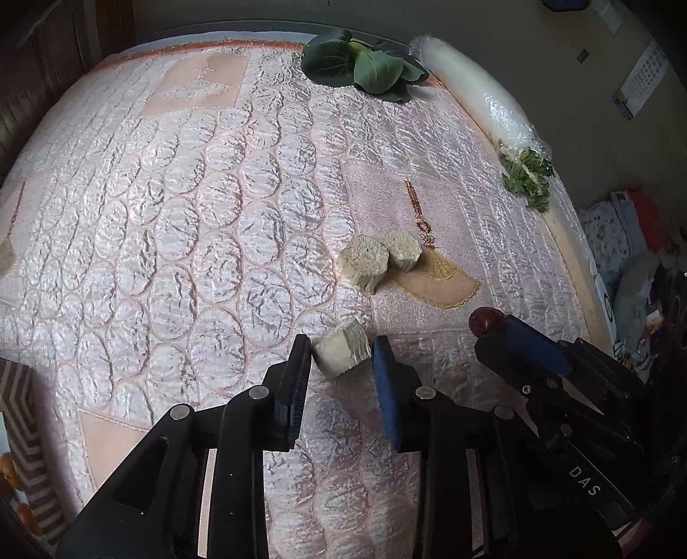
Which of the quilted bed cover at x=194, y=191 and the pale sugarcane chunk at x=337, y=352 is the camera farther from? quilted bed cover
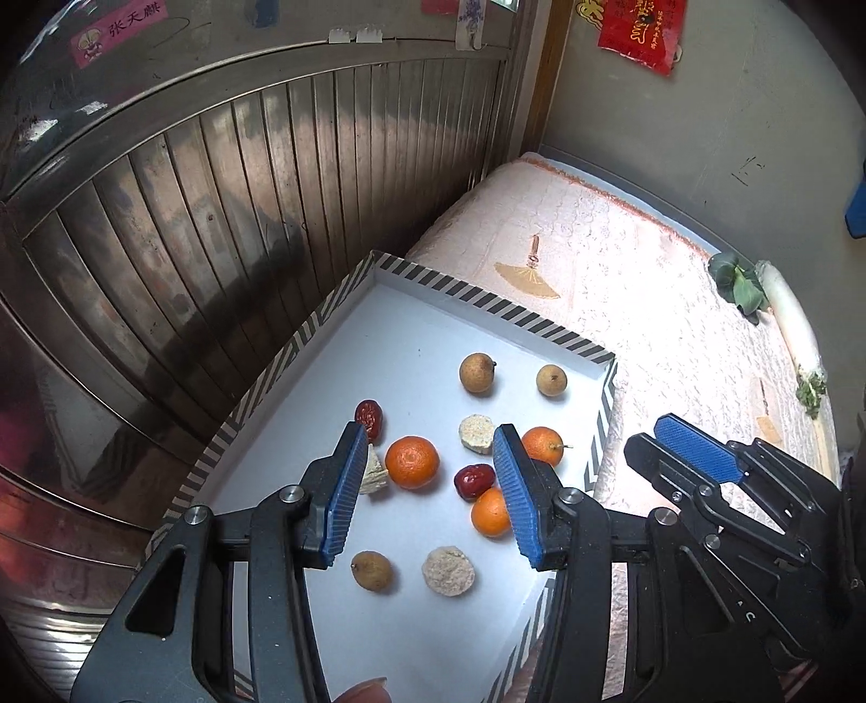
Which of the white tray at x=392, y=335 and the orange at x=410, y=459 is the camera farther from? white tray
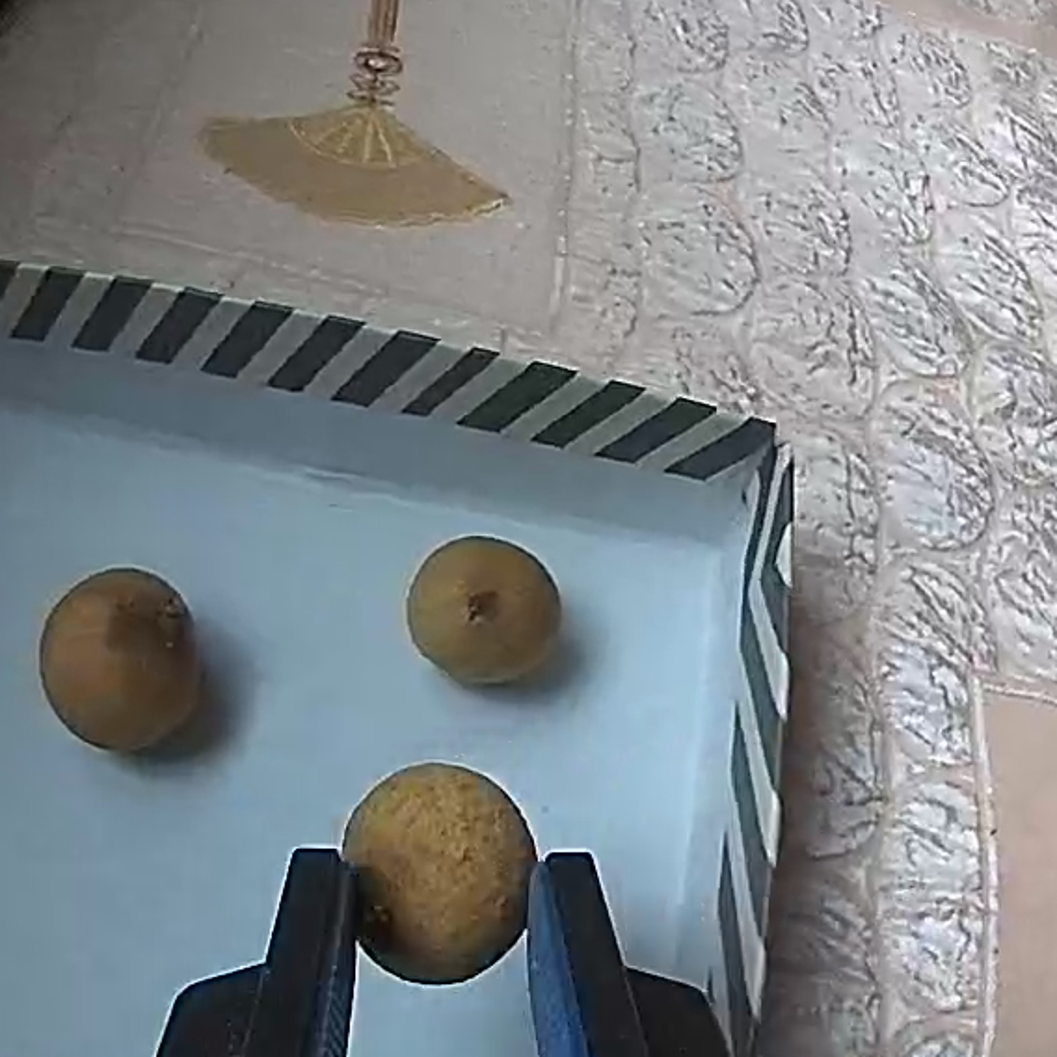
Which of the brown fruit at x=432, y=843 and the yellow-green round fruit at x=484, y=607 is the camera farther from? yellow-green round fruit
